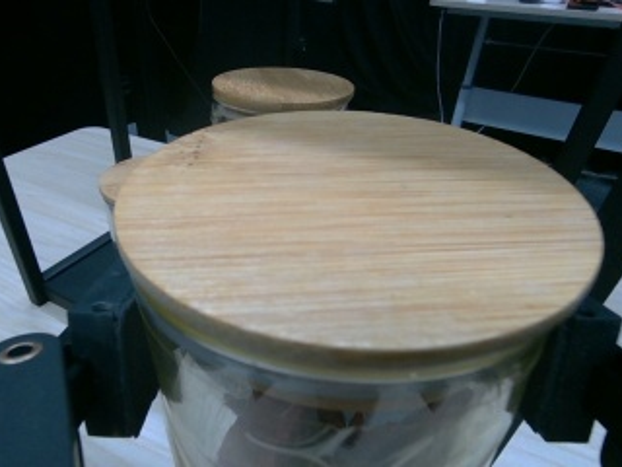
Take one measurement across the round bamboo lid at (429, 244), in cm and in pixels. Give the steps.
Physical span ≈ 6.9 cm
Edges: (119, 244), (601, 244)
Span in the image = 601 - 119 = 482 px
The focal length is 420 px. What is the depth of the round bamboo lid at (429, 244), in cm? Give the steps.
Depth = focal length · physical span / span in the image = 420 · 6.9 / 482 = 6.0 cm
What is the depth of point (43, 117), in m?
1.217
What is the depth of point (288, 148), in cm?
8.6
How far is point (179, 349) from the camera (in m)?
0.057
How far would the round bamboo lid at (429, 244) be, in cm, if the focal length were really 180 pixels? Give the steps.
Depth = focal length · physical span / span in the image = 180 · 6.9 / 482 = 2.6 cm
